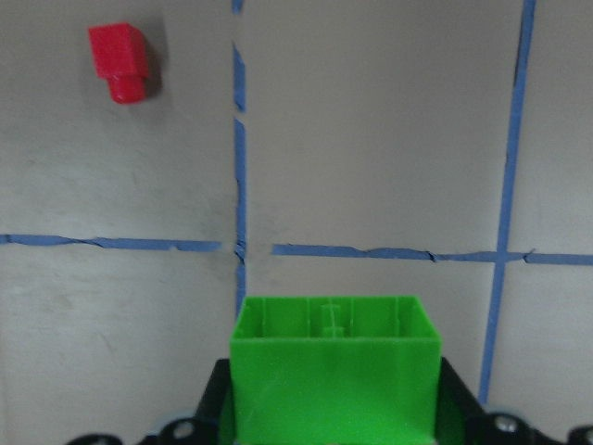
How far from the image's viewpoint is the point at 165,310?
1.309ft

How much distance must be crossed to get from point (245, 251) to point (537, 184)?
264mm

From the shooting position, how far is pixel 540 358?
1.346ft

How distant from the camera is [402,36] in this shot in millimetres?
351

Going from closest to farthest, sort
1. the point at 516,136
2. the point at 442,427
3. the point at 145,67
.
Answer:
1. the point at 442,427
2. the point at 145,67
3. the point at 516,136

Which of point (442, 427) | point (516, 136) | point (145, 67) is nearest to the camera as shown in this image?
point (442, 427)

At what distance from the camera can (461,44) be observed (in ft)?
1.155

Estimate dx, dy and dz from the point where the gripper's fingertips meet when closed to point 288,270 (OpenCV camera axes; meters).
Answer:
(-0.021, -0.014, 0.231)

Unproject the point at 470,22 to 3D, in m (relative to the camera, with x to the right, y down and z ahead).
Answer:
(0.139, -0.162, 0.349)

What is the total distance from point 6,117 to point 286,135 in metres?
0.238

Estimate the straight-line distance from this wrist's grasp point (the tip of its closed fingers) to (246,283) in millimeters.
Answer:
241

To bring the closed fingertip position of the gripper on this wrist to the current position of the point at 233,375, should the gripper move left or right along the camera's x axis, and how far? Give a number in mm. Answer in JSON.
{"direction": "left", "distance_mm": 32}

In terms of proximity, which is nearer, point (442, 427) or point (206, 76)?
point (442, 427)

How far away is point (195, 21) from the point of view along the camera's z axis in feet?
1.146

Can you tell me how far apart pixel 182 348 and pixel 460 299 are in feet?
0.863

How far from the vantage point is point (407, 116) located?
36.3 cm

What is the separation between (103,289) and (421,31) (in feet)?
1.168

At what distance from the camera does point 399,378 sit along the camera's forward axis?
12.9cm

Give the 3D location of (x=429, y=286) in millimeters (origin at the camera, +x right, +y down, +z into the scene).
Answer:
(120, 59, 395)

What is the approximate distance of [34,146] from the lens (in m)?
0.369

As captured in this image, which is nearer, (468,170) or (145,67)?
(145,67)

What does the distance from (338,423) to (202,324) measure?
0.291 m

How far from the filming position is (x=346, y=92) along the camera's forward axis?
1.180 ft

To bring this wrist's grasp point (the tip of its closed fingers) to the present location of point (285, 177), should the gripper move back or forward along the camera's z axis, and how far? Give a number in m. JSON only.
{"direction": "forward", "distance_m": 0.214}

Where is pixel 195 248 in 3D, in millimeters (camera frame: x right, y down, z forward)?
(-92, 24, 387)

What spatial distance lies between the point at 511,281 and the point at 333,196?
183 millimetres
